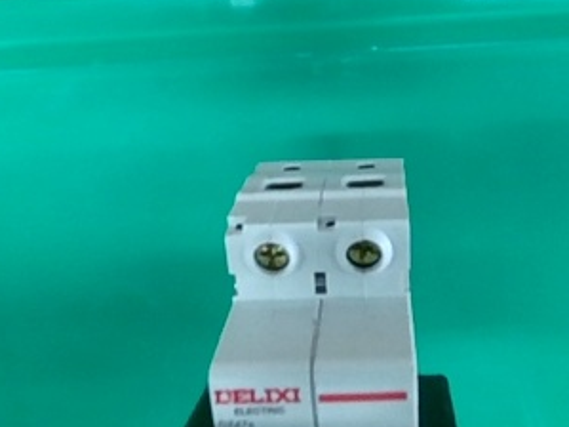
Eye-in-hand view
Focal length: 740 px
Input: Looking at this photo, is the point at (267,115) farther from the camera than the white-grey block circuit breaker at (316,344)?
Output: Yes.
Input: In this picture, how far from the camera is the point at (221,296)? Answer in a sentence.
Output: The depth is 26.7 centimeters.
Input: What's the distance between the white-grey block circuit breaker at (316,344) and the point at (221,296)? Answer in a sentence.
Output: It's about 13.3 centimeters.
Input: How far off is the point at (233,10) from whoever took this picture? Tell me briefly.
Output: Roughly 21.1 centimeters from the viewpoint.
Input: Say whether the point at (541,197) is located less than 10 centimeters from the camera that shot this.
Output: No.
